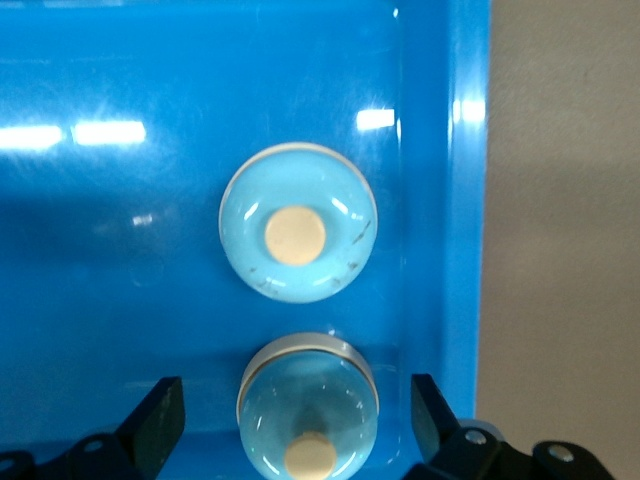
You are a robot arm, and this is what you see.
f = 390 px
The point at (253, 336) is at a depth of 178 millimetres.
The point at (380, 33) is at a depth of 155 millimetres.
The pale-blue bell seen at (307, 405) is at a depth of 148 millimetres.
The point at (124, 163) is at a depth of 161 millimetres.
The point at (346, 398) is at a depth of 152 millimetres.
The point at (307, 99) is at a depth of 159 millimetres.
